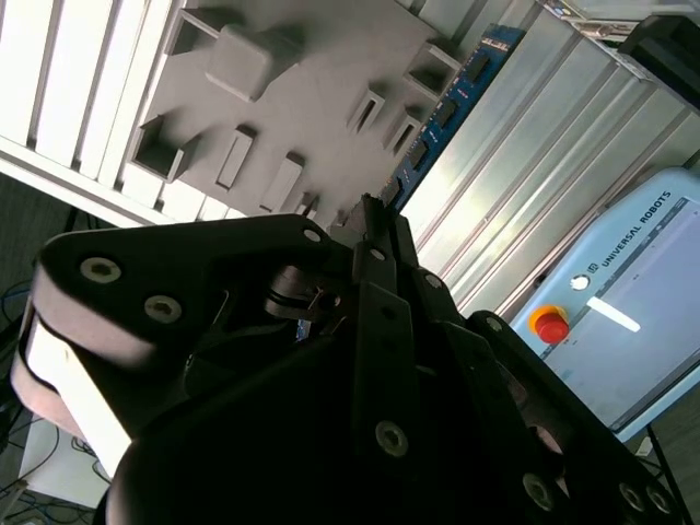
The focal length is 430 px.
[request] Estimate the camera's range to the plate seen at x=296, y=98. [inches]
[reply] 14.0 inches
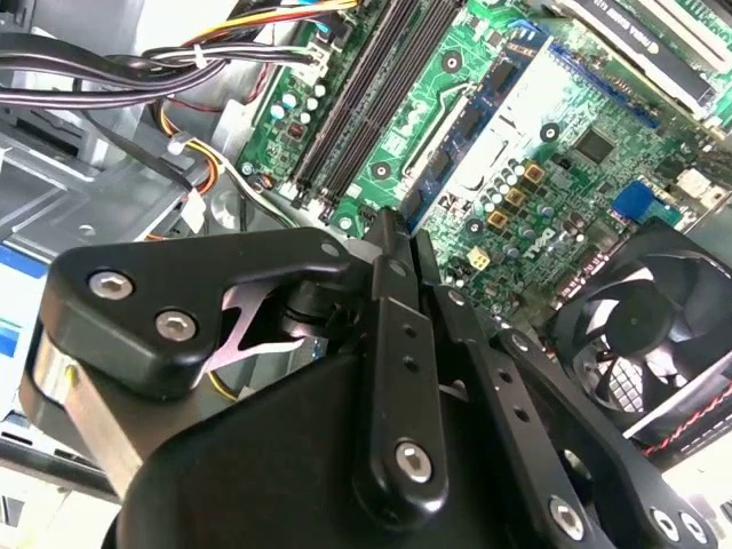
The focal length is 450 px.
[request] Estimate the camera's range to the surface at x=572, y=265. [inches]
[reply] 12.7 inches
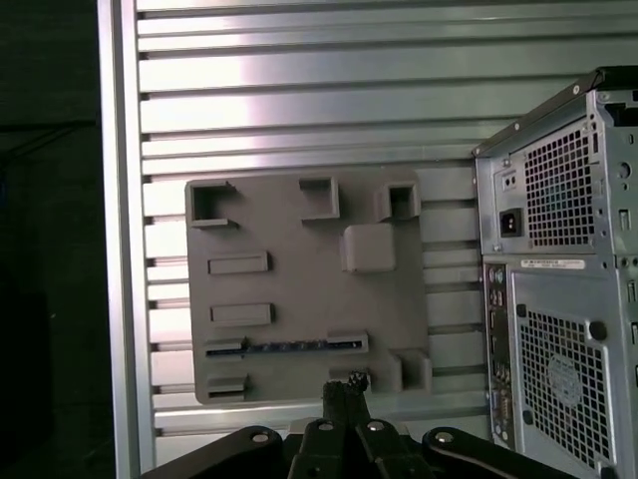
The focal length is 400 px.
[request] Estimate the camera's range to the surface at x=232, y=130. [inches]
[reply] 14.9 inches
